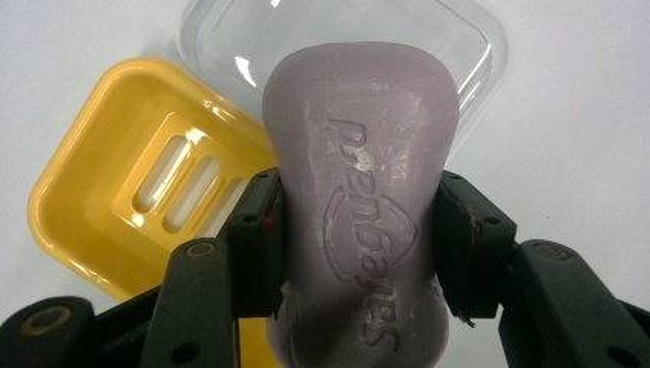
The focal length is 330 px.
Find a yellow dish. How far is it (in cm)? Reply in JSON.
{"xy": [163, 151], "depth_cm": 15.6}
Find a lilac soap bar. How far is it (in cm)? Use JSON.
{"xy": [362, 97], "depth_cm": 7.7}
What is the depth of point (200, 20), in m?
0.158
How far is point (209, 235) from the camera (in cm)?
16.1
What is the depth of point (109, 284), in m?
0.135
